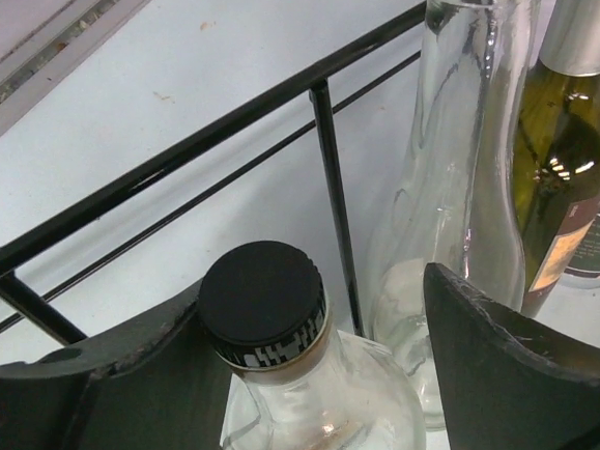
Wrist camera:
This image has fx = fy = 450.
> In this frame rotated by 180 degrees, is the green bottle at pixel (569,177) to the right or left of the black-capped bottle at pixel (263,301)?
left
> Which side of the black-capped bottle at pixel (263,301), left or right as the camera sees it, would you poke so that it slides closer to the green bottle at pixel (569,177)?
left
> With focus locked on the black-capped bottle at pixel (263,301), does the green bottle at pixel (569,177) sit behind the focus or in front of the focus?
behind the focus
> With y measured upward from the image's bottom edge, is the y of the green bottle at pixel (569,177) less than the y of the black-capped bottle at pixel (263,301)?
no
